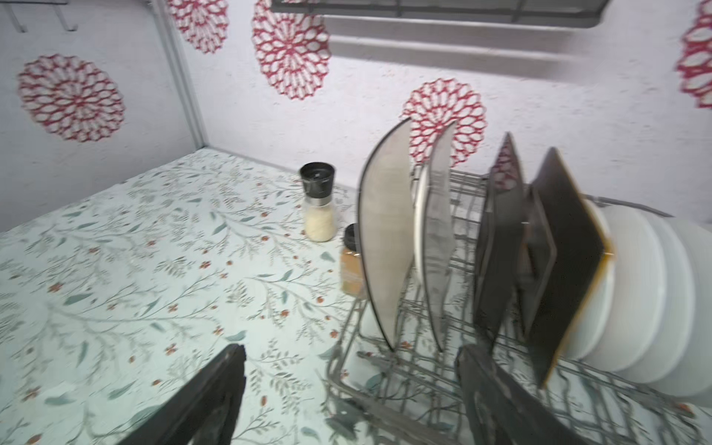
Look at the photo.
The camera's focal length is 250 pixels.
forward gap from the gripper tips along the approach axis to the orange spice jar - 8.6 inches
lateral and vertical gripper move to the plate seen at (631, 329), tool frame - Right 10.3 inches; down 4.2 inches
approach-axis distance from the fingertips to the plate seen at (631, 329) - 3.9 inches
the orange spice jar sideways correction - Right 0.1 inches
